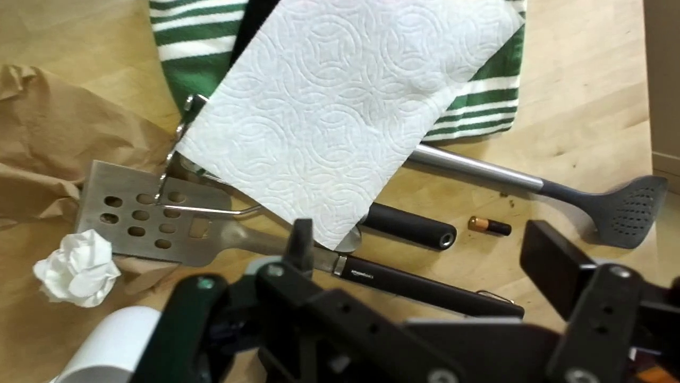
1. I'd like the distance from the camera to pixel [635, 160]. [m]
Depth: 0.458 m.
2. how far away is pixel [26, 113] from the camera in this shot
[m]
It's about 0.331 m away.
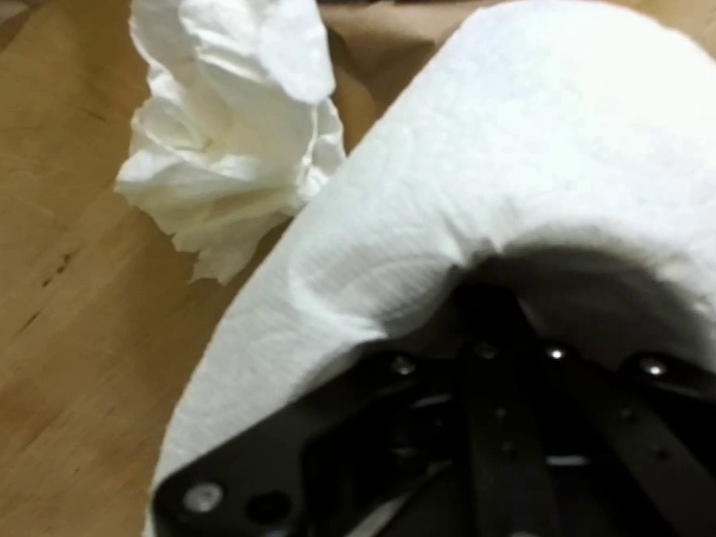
3. I'd like the distance from the camera to pixel [200, 10]. [m]
Depth: 0.135 m.
4. how far away is pixel [103, 1] from the camera in this shot
[m]
It's about 0.175 m away.
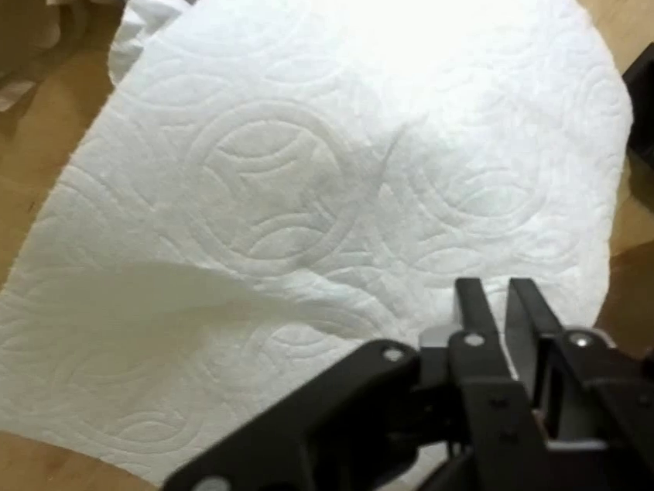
5. I'd like the distance from the camera to pixel [42, 71]. [m]
Depth: 0.260 m.
6. how far away is pixel [310, 421] from the camera in this shot
[m]
It's about 0.098 m away.
